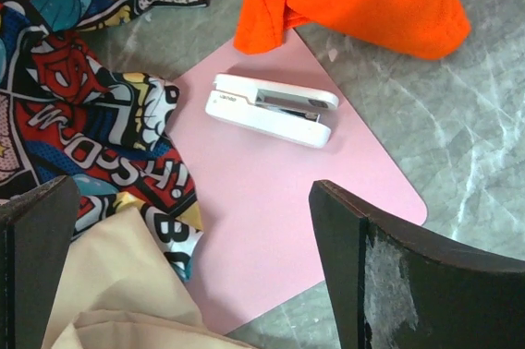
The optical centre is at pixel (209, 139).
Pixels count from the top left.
Determine where the white stapler lies with respect to the gripper's fingertips, reporting x, y, z in cm with camera axes x right, y down, z forward.
(4.3, -4.7, 17.5)
